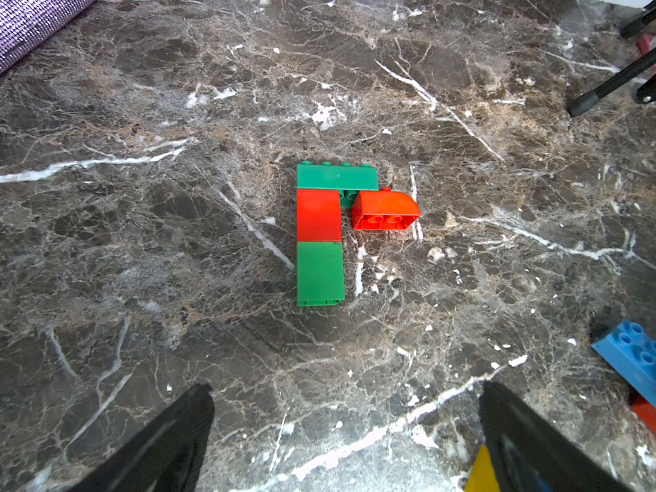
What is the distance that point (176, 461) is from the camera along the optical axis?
84mm

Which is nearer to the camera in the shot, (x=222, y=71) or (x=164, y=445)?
(x=164, y=445)

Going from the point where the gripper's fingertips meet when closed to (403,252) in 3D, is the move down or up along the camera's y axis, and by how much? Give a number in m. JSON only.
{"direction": "up", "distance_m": 0.043}

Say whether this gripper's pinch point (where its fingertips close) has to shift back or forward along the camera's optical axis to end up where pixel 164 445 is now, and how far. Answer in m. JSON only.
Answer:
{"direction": "back", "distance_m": 0.022}

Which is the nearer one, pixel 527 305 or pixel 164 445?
pixel 164 445

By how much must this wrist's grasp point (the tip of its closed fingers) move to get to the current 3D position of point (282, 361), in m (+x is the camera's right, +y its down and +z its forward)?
(-0.037, 0.028, 0.103)

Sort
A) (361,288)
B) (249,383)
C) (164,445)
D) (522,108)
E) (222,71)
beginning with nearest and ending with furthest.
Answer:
(164,445)
(249,383)
(361,288)
(222,71)
(522,108)

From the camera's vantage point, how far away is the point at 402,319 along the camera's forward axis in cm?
21.8

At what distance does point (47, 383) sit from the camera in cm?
18.0

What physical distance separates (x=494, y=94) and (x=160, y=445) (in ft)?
1.28

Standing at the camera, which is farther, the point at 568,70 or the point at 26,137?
the point at 568,70

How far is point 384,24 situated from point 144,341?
1.226 ft

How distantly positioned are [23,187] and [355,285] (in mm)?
252

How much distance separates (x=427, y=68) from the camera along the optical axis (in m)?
0.30

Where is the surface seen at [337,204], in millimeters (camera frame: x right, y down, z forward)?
(8, -29, 203)

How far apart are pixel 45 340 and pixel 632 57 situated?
706 millimetres

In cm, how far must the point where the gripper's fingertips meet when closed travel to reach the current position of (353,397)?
11.5

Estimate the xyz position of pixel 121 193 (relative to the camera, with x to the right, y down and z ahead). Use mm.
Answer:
(-157, -38, 218)

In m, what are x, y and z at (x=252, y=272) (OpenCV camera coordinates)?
(-0.057, 0.018, 0.214)

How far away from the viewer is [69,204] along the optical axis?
21.1 cm

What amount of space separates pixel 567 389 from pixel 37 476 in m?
0.36

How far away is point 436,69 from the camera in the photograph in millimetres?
302

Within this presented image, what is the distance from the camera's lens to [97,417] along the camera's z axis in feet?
0.58

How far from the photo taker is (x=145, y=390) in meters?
0.18

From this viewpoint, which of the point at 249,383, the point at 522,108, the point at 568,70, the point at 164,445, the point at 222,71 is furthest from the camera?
the point at 568,70

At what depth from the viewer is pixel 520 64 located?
32.5 cm

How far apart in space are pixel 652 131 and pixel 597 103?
0.260 ft
